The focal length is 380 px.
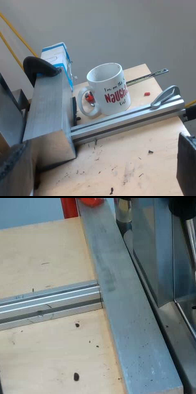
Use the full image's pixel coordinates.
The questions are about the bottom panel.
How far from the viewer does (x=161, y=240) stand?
37.7 centimetres

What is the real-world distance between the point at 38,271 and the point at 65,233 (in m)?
0.115

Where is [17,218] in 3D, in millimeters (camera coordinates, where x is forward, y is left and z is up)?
(1263, 260, 253)

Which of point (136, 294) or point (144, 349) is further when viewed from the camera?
point (136, 294)

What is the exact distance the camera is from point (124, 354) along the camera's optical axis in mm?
375

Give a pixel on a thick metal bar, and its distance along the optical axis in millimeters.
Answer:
(125,317), 417 millimeters

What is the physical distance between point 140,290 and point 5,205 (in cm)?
90.0

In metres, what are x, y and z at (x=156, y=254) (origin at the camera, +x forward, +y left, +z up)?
(0.388, -0.060, 0.043)

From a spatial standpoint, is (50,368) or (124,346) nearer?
(124,346)

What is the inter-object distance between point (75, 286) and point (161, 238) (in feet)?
0.550

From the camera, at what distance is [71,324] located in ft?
1.621

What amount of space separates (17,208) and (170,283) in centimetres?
94.0

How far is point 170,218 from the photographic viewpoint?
36.1 centimetres

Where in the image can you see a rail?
(31, 307)

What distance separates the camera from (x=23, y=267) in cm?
60.9

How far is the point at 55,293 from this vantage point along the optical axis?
0.504 metres

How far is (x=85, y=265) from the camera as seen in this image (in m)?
0.592

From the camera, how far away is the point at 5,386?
43.1cm

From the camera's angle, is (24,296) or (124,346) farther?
(24,296)
